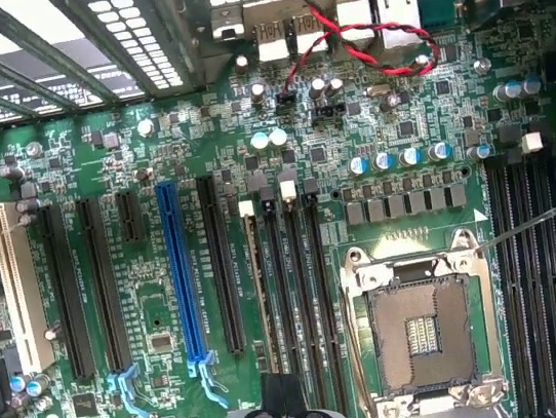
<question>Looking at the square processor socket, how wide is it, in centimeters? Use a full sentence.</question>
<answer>The square processor socket is roughly 4.9 cm across.</answer>
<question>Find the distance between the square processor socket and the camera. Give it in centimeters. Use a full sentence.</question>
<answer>From the lens, the square processor socket is about 21.0 cm away.</answer>
